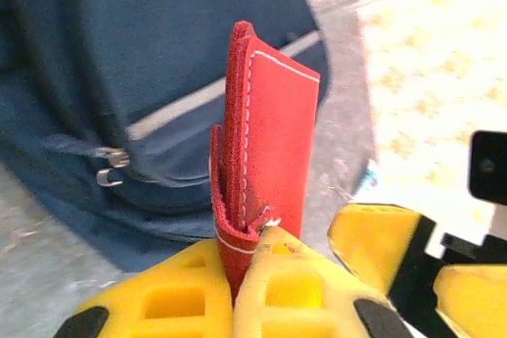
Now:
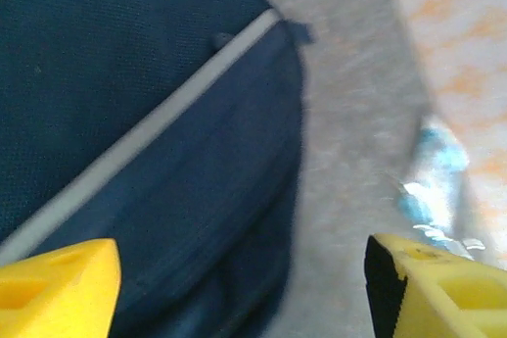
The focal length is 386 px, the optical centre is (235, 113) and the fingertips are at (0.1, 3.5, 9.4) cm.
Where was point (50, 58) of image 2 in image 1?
[210, 5]
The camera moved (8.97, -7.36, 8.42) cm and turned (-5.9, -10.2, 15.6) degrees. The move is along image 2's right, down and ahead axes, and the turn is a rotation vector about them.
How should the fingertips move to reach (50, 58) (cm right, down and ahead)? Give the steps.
Match in image 1: (210, 5)
Lens distortion: small
With the camera's turn undone = (210, 5) rotated by (5.9, 10.2, -15.6) degrees = (244, -37)
Shift in x = 244 − 50 = 194 px
Pixels from centre = 244 − 235 = 9 px
Depth = (focal length × move right − pixels from centre × move ahead) / shift = (386 × 8.97 − 9 × 8.42) / 194 = (3462.42 − 75.78) / 194 = 3386.64 / 194 = 17.5 cm
Right of the camera = (x − centre x) × depth / focal length = (50 − 235) × 17.5 / 386 = -8.4 cm
Down from the camera = (y − centre y) × depth / focal length = (58 − 113) × 17.5 / 386 = -2.5 cm
From the fingertips = (right, down, depth) − fingertips = (-8.4, -2.5, 17.5) − (0.1, 3.5, 9.4) = (-8.5, -6.0, 8.1) cm
If I closed now, would that point be between the fingertips? no
